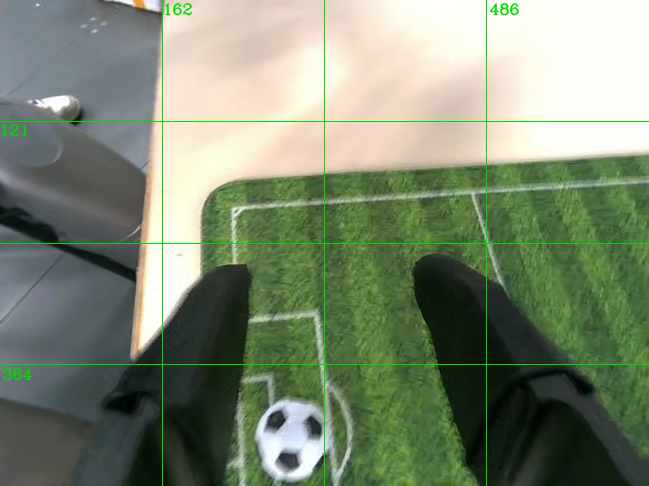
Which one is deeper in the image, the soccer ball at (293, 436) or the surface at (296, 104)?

the surface at (296, 104)

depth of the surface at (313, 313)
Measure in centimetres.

approximately 16.2 centimetres

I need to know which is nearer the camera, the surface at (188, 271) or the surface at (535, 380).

the surface at (535, 380)

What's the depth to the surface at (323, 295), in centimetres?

approximately 16.5 centimetres

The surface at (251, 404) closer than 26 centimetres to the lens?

yes

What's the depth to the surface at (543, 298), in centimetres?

approximately 16.6 centimetres

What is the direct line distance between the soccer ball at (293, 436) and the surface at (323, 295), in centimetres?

approximately 5.4 centimetres

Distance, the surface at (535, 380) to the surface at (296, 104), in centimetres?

approximately 18.6 centimetres

